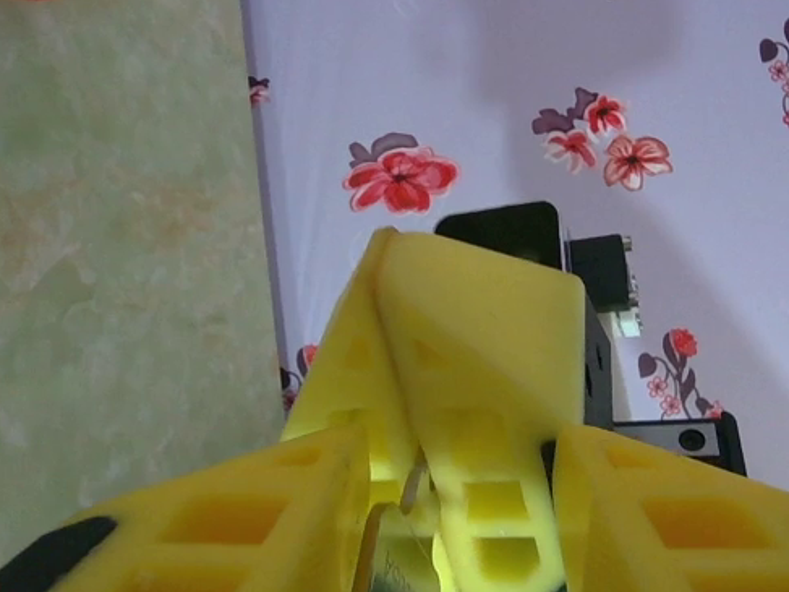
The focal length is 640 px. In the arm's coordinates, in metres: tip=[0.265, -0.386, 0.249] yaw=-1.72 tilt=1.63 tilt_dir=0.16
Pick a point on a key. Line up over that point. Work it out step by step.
Key: pixel (396, 552)
Where the gripper would land: (462, 417)
Gap right in the image ≈ 0.018 m (measured parallel to the ground, though from here the point appears left of the landing spot)
Gap up in the image ≈ -0.004 m
Image right, in the arm's axes = (cos(yaw), sin(yaw)) = (cos(-1.72), sin(-1.72)) = (-0.149, -0.989)
Image up, in the arm's axes = (-sin(yaw), cos(yaw)) = (0.989, -0.149)
Move = gap right × image right + gap up × image up = 0.018 × (-0.149, -0.989) + (-0.004) × (0.989, -0.149) = (-0.007, -0.017) m
Goal = tip + move = (0.265, -0.386) + (-0.007, -0.017) = (0.258, -0.403) m
Length of the move = √((-0.007)² + (-0.017)²) = 0.018 m
Lined up to begin with (within 0.02 m)? 0.018 < 0.02, so yes
